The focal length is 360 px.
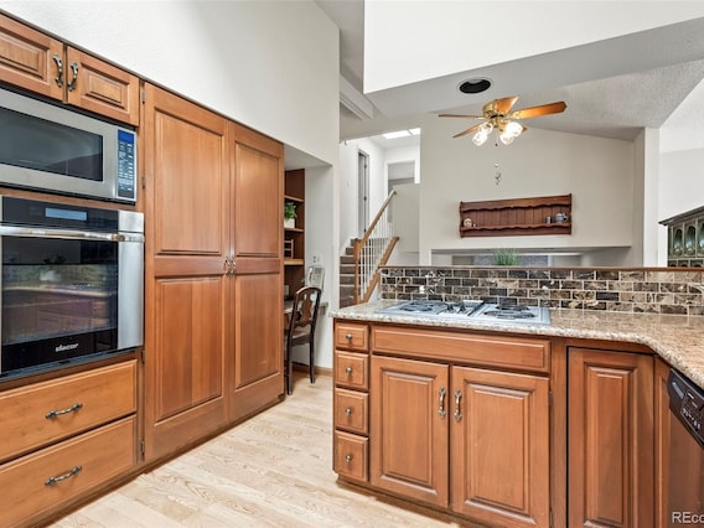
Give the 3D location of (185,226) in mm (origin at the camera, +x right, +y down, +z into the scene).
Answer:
(-983, -223, 2125)

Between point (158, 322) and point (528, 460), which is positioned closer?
point (528, 460)

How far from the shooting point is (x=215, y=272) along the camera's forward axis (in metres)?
2.32

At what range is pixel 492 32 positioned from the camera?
5.00ft

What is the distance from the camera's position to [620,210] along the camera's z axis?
2281 millimetres

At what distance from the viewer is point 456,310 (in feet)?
5.93

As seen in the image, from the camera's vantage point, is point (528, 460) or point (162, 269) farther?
point (162, 269)

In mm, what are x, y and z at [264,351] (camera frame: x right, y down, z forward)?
(-673, 677, 2775)

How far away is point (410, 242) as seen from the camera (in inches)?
193

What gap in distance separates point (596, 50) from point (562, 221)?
1658 mm

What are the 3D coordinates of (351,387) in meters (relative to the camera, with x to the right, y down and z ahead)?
(0.00, 0.61, 1.78)

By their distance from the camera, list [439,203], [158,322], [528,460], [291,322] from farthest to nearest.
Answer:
1. [439,203]
2. [291,322]
3. [158,322]
4. [528,460]

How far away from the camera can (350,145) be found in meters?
6.61

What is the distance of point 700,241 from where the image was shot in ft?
5.73

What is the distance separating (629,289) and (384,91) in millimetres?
1555

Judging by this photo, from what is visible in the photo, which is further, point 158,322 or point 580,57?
point 158,322

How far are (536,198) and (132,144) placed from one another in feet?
10.3

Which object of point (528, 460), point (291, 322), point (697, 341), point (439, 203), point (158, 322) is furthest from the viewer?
point (439, 203)

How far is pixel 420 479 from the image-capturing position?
5.29ft

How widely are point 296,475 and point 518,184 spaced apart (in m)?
3.08

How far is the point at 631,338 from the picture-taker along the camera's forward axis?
123cm

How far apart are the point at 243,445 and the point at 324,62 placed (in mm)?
3353

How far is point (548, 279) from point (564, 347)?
2.09ft
